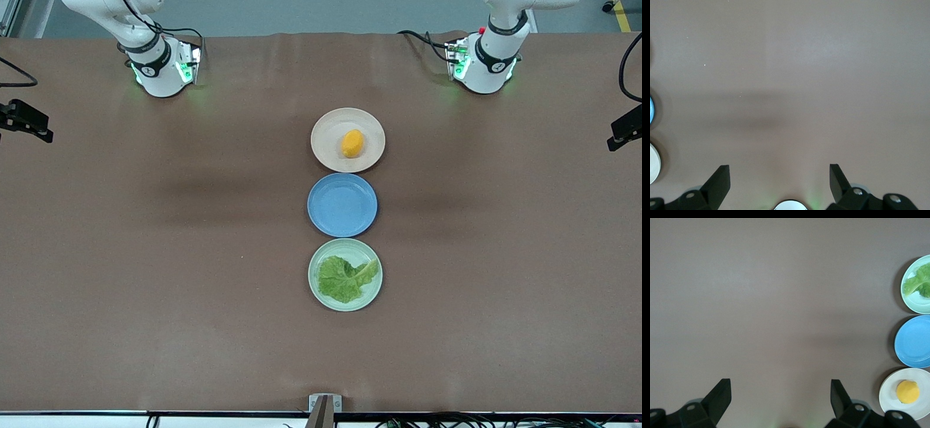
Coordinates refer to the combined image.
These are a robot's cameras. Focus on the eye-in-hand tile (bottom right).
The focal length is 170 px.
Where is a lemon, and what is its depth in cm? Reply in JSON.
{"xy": [907, 390], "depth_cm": 63.3}
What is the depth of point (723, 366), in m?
0.661
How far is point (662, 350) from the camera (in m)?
0.653
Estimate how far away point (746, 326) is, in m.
0.631
